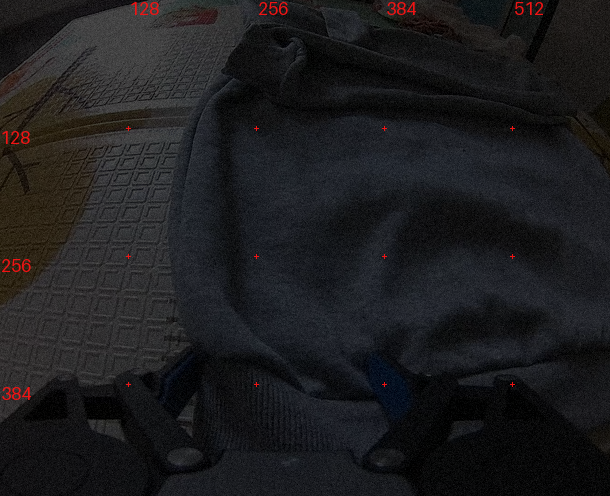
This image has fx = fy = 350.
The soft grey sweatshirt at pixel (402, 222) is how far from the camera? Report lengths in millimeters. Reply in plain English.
About 207 millimetres from the camera.
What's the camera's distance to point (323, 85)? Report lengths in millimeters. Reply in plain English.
About 301 millimetres from the camera.
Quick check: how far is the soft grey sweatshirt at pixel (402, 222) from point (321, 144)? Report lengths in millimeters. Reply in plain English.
The distance is about 92 millimetres.
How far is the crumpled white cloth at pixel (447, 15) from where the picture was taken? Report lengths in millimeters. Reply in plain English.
526 millimetres.
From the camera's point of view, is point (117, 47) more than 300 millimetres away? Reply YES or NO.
YES
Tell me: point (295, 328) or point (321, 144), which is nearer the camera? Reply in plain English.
Going with point (295, 328).
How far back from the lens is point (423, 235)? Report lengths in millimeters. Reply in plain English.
Somewhere near 207 millimetres.
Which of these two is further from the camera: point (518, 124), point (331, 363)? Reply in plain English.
Point (518, 124) is further away.
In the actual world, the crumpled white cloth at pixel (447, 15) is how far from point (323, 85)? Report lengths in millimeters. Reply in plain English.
About 464 millimetres, straight-line.
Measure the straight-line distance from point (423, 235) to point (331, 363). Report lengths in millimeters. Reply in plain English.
About 105 millimetres.
